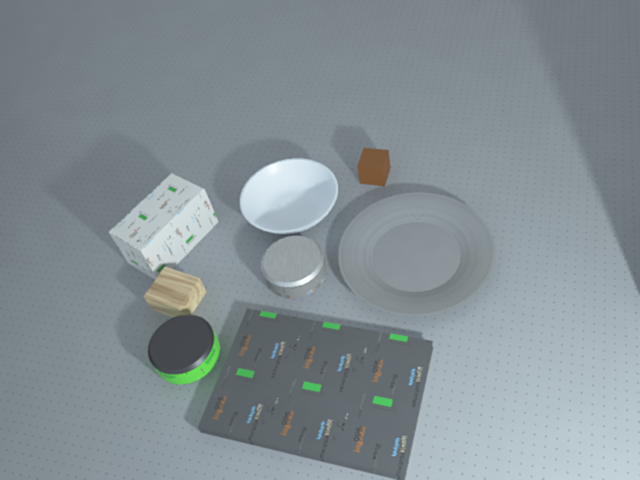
Of the can near (x=184, y=349) and the cube near (x=374, y=166), the more distant from the viewpoint is the cube.
Of point (x=604, y=342) and the box near (x=164, y=226), the more distant from the viewpoint is the box near (x=164, y=226).
Of point (x=397, y=215) and point (x=520, y=406), the more distant from the viewpoint is point (x=397, y=215).
Of point (x=372, y=90) and point (x=393, y=253), the more distant from the viewpoint is point (x=372, y=90).
The distance from the camera to point (x=373, y=432) is 0.73 m.
Point (x=288, y=409) lies at roughly 0.77 m from the camera.
Point (x=604, y=342) lies at a distance from the cube near (x=374, y=166) of about 0.38 m.
